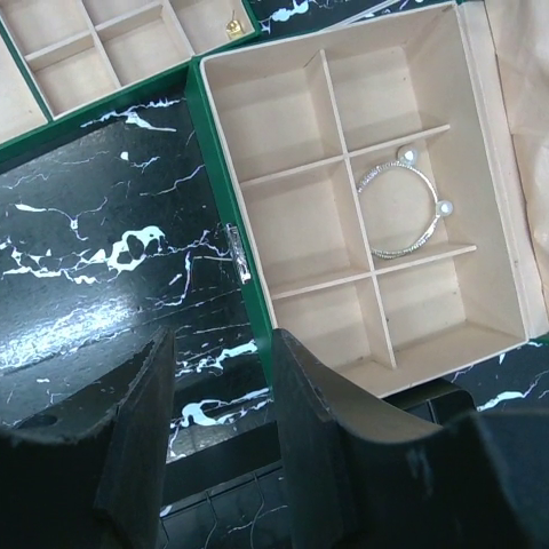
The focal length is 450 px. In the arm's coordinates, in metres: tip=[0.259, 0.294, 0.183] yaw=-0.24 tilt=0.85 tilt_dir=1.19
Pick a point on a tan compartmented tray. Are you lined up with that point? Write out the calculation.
Tan compartmented tray: pixel (312, 109)
Spot straight below the gripper: (185, 299)
Offset right in the image ~ 0.091 m
Offset up in the image ~ 0.134 m
Image right, in the arm's axes = (cos(yaw), sin(yaw)) = (cos(-0.24), sin(-0.24)) = (0.971, -0.238)
Image up, in the arm's axes = (-sin(yaw), cos(yaw)) = (0.238, 0.971)
Move = offset right * image right + offset up * image up = 0.091 * (0.971, -0.238) + 0.134 * (0.238, 0.971) = (0.120, 0.108) m
Goal = tip + move = (0.259, 0.294) + (0.120, 0.108) = (0.379, 0.402) m
Distance to move = sqrt(0.120**2 + 0.108**2) = 0.161 m
Lined up (within 0.02 m)? 0.161 >= 0.02, so no
